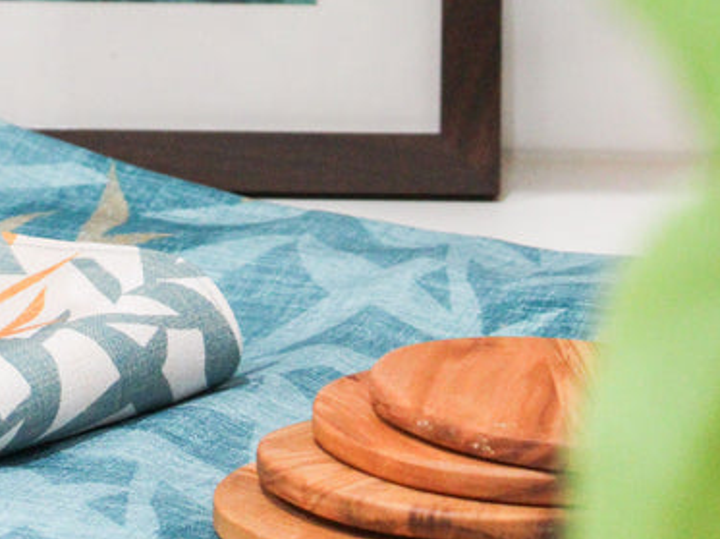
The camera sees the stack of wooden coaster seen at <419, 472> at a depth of 54.4 centimetres.
